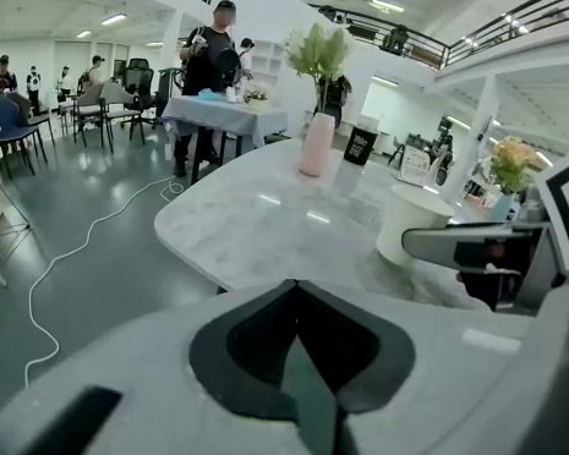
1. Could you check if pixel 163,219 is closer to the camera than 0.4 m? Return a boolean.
True
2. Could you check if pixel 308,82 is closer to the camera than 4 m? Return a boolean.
True
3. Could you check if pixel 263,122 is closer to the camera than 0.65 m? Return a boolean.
False
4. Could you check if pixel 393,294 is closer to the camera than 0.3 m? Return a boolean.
True
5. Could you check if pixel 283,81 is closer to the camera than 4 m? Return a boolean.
True
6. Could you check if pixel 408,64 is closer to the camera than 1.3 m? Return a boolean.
False
